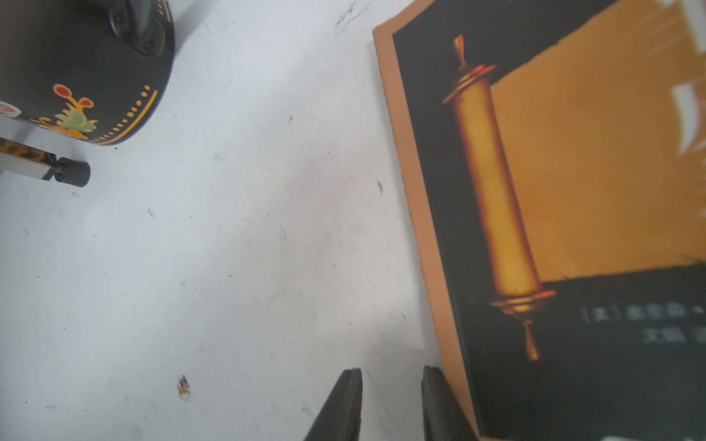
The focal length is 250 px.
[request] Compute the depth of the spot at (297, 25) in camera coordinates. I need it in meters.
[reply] 0.134 m
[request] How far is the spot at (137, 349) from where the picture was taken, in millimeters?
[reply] 156 mm
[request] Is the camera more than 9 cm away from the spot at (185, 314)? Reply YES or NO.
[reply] YES
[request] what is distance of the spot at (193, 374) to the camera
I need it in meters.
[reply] 0.142 m
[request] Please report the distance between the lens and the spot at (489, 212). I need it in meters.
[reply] 0.086 m
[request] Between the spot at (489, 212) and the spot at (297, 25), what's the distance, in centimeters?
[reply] 13.6 cm
